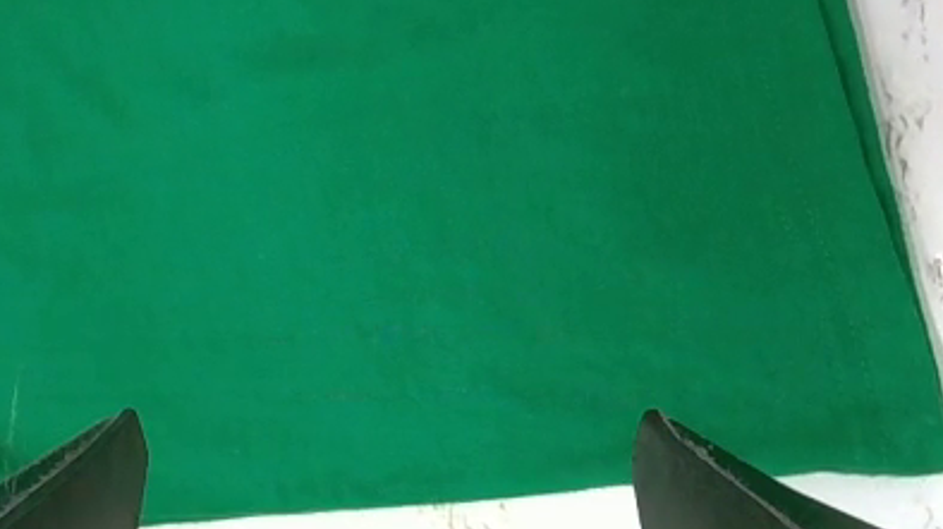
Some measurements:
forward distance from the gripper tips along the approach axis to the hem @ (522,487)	51mm
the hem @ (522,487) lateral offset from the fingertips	37mm right
